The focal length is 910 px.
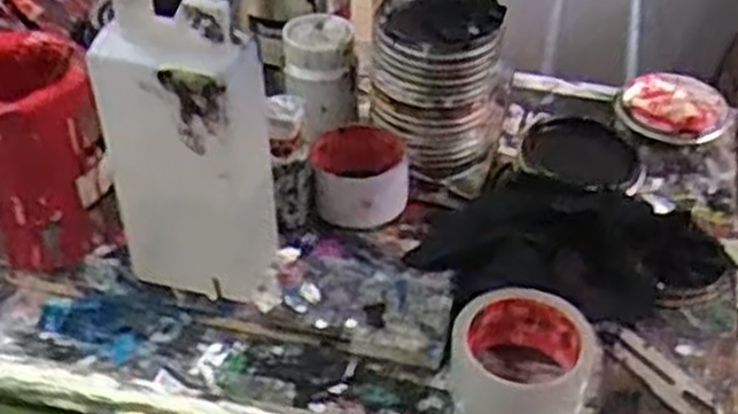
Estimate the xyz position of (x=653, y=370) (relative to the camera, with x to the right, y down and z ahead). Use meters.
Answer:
(0.203, 0.117, 0.641)

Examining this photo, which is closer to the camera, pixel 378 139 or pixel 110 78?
pixel 110 78

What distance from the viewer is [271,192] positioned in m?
0.678

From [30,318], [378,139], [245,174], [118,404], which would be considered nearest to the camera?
[118,404]

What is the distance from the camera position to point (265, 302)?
0.675 metres

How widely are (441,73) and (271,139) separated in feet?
0.481

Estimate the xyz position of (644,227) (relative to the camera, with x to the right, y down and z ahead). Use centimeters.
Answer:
(21.7, 1.6, 71.1)

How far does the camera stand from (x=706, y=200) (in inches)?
31.47

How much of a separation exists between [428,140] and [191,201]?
8.83 inches

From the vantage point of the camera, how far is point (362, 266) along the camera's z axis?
0.699m

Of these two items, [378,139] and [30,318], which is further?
[378,139]

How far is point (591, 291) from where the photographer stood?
2.237 feet

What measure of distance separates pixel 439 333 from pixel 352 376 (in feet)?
0.227

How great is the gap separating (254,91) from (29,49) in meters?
0.187

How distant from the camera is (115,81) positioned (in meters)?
0.578

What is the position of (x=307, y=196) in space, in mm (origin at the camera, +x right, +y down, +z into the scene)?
(-48, -8, 714)

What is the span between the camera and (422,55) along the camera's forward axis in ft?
2.326

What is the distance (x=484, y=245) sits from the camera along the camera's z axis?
69.9 cm

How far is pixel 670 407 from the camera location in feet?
2.023

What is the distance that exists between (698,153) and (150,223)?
504 mm

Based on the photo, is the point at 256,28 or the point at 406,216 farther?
the point at 256,28

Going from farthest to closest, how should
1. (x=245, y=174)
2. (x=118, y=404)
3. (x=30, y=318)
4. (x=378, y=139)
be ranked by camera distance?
1. (x=378, y=139)
2. (x=30, y=318)
3. (x=245, y=174)
4. (x=118, y=404)

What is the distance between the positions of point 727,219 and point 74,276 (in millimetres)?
543
